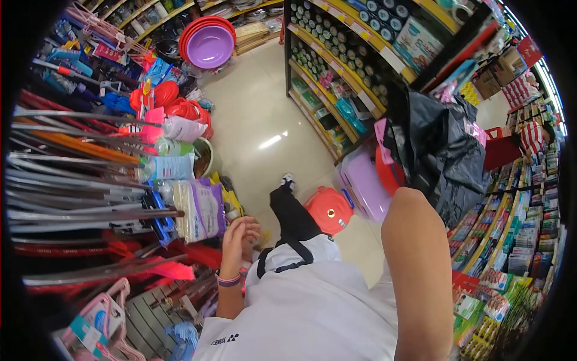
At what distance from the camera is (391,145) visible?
502 mm

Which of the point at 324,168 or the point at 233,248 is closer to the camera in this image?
the point at 233,248

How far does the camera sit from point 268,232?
4.827ft

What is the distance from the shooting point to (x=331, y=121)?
4.341 feet

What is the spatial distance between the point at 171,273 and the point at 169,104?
115.1cm

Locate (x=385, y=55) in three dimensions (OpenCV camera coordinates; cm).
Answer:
(30.8, -40.8, 42.5)

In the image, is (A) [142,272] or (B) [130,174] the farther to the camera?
(B) [130,174]

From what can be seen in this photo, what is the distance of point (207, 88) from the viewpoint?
5.793 feet

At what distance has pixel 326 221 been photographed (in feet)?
3.846

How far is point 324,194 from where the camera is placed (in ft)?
3.793

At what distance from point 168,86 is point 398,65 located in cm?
145.8

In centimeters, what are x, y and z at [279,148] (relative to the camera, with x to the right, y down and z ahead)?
(-8.4, -30.4, 163.4)

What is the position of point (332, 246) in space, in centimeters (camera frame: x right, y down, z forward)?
(14.4, 21.0, 57.6)

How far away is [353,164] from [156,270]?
1.131 m

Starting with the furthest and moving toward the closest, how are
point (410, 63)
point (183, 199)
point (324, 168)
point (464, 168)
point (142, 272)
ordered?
point (324, 168)
point (183, 199)
point (142, 272)
point (464, 168)
point (410, 63)

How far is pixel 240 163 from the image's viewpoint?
5.115ft

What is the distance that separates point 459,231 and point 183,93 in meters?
3.203

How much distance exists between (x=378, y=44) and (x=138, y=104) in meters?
1.255

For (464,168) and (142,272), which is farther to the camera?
(142,272)

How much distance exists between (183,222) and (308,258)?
0.665 meters

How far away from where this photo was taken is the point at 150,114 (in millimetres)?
840

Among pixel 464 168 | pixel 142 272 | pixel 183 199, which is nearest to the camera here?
pixel 464 168

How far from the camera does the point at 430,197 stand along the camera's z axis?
446mm
